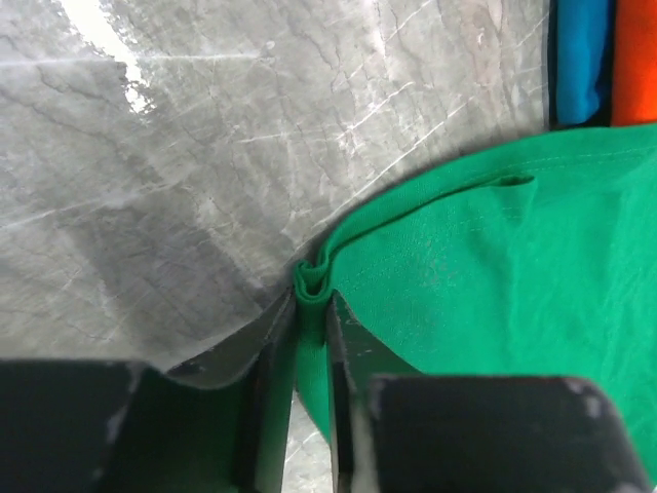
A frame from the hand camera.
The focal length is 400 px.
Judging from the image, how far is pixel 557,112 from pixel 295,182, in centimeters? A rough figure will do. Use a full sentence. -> The distance from pixel 557,112 to pixel 295,182 is 14 cm.
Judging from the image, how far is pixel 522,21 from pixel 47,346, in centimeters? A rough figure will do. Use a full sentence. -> The distance from pixel 522,21 to pixel 47,346 is 21 cm.
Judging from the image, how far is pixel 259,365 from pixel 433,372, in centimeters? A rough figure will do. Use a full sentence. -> The distance from pixel 259,365 to pixel 433,372 is 15 cm.
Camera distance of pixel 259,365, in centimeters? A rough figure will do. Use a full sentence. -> Seen from the camera, pixel 259,365 lies at a depth of 8 cm.
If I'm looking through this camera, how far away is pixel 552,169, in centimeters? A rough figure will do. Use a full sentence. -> In this image, the depth of pixel 552,169 is roughly 18 cm.
